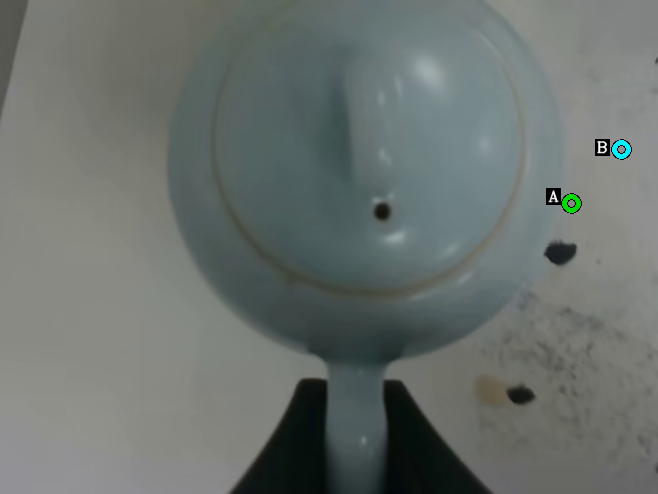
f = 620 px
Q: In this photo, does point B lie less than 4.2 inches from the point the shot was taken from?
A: no
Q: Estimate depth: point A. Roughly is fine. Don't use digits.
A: ten inches
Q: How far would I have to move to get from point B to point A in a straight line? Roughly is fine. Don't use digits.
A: one inch
